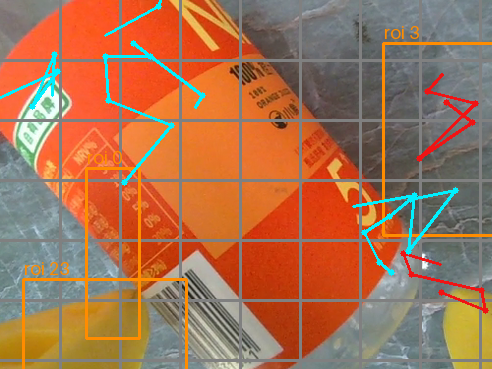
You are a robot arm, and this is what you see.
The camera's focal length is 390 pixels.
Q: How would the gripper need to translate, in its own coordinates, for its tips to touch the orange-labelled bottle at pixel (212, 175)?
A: Left by 0.6 inches, up by 1.5 inches and back by 0.2 inches.
